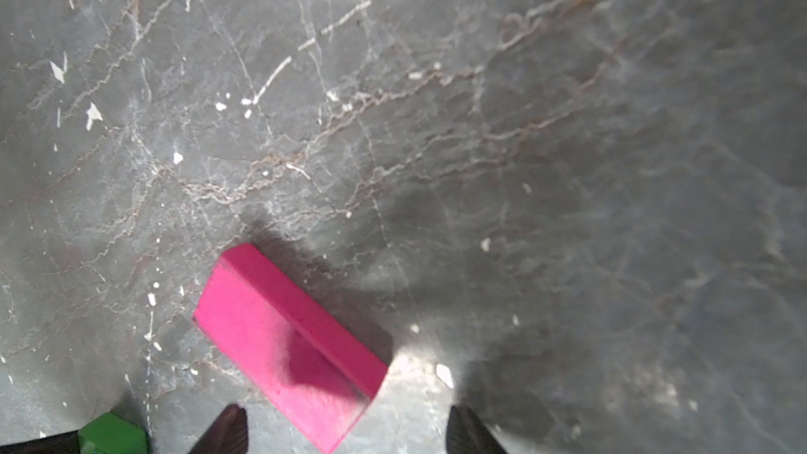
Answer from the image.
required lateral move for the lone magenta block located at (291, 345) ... left
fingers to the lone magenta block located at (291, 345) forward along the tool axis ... 1.2 cm
